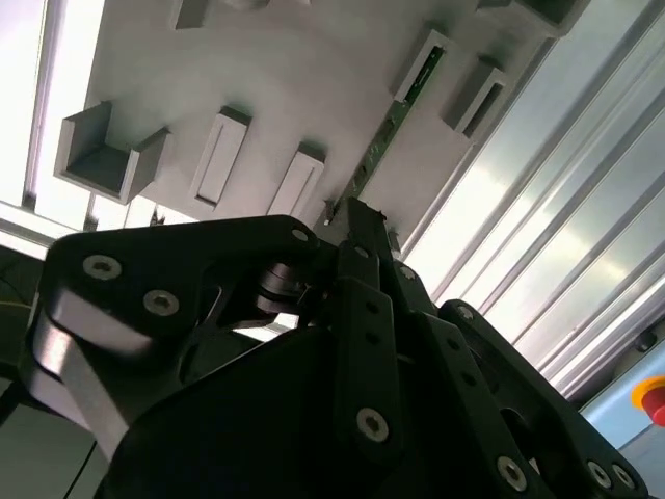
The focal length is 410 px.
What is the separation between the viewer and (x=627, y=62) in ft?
0.737

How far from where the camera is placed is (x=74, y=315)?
0.069 meters

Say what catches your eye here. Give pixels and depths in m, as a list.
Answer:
- ram (390, 125): 0.220 m

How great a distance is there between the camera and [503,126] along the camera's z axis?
24.2 centimetres

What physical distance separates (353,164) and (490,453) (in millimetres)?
197

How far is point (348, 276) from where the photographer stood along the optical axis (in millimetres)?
110

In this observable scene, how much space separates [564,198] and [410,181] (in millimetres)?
104

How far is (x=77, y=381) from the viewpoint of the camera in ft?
0.235

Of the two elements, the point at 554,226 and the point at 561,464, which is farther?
the point at 554,226

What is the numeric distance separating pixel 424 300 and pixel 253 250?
53 millimetres

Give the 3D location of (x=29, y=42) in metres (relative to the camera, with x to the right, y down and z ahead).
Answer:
(-0.163, -0.110, 0.220)

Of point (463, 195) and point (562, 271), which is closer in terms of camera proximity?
point (463, 195)

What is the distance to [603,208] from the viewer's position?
26.8 centimetres

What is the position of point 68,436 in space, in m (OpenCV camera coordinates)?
(-0.771, 0.556, 1.193)

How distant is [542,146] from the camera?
0.248 meters

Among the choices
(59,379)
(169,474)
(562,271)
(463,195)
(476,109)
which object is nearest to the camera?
(169,474)

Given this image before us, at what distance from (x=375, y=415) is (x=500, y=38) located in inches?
8.47

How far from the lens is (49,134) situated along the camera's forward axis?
0.245 metres
